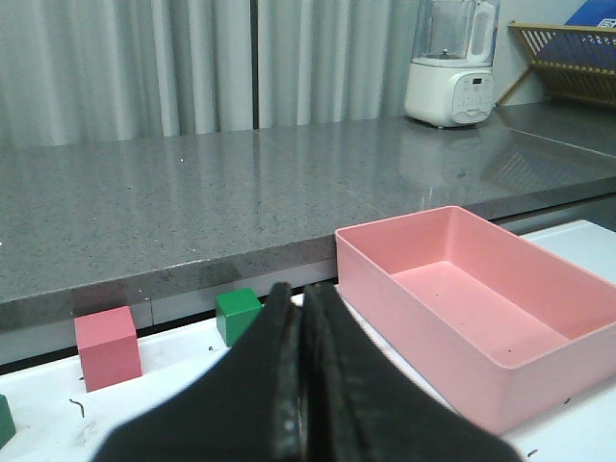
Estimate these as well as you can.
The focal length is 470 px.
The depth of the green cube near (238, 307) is 0.590m.
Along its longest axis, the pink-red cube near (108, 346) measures 0.081m.
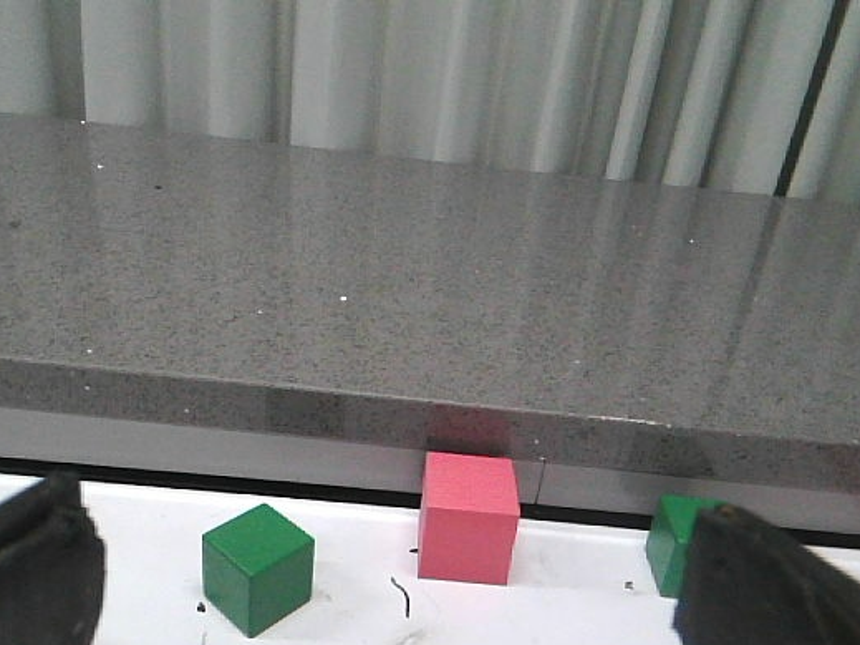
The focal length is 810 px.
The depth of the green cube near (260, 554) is 0.469m.
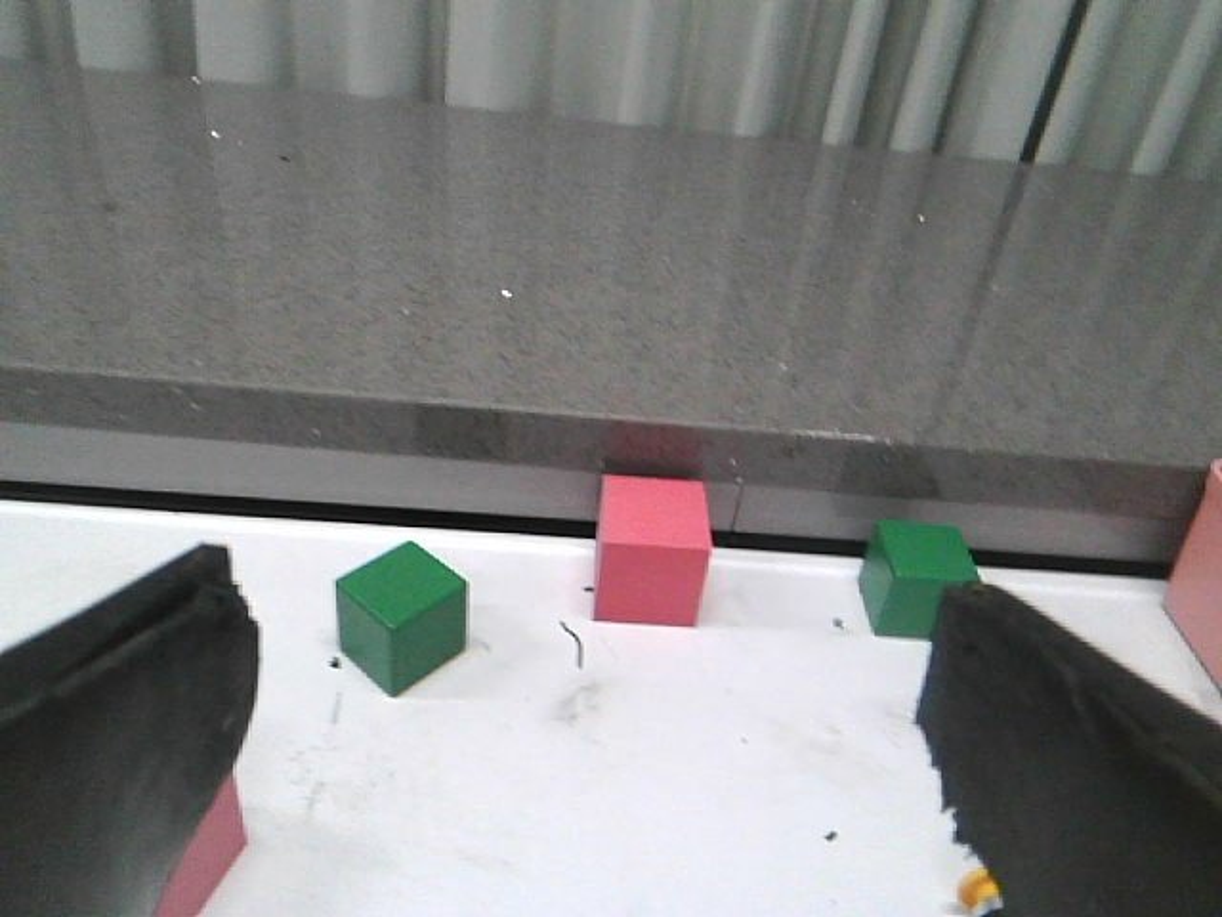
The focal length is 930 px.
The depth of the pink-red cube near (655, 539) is 0.496m.
